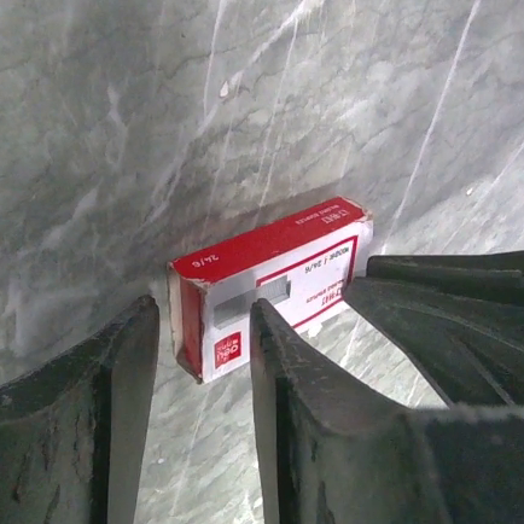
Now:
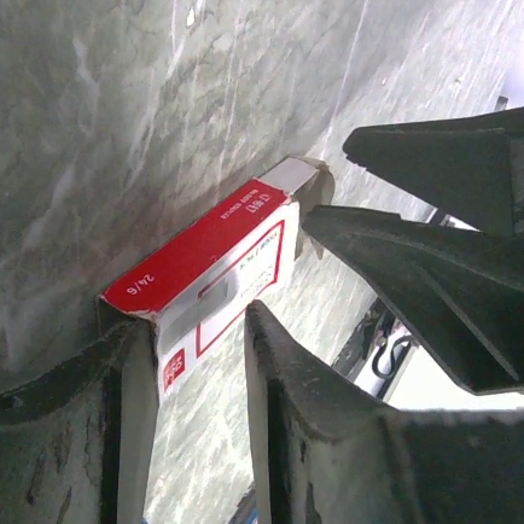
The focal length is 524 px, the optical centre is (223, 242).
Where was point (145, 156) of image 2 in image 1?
[169, 198]
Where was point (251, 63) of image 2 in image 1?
[292, 140]
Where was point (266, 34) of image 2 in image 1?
[309, 118]
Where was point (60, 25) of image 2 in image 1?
[97, 76]
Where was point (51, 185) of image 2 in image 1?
[74, 200]
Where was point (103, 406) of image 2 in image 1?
on the gripper
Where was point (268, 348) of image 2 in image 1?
on the gripper
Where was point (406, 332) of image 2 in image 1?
hidden
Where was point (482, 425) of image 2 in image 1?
on the gripper
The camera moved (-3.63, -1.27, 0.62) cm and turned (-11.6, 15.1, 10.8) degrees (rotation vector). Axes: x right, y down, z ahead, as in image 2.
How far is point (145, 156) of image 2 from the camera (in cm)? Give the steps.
In image 1: (169, 198)
Lens distortion: small
Without the rotation = (169, 198) rotated by (11.6, -15.1, -10.8) degrees = (-2, 107)
Parallax in x = -2 - 145 = -147 px
Pixels from centre = -2 - 223 = -225 px
Depth = (focal length * move right - pixels from centre * move ahead) / parallax = (524 * (-3.63) - (-225) * 0.62) / (-147) = (-1902.12 - (-139.5)) / (-147) = -1762.62 / (-147) = 12.0 cm
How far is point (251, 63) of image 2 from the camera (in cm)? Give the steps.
In image 1: (292, 140)
Lens distortion: small
Without the rotation = (292, 140) rotated by (11.6, -15.1, -10.8) degrees = (121, 24)
Parallax in x = 121 - 251 = -130 px
Pixels from centre = 121 - 223 = -102 px
Depth = (focal length * move right - pixels from centre * move ahead) / parallax = (524 * (-3.63) - (-102) * 0.62) / (-130) = (-1902.12 - (-63.24)) / (-130) = -1838.88 / (-130) = 14.1 cm
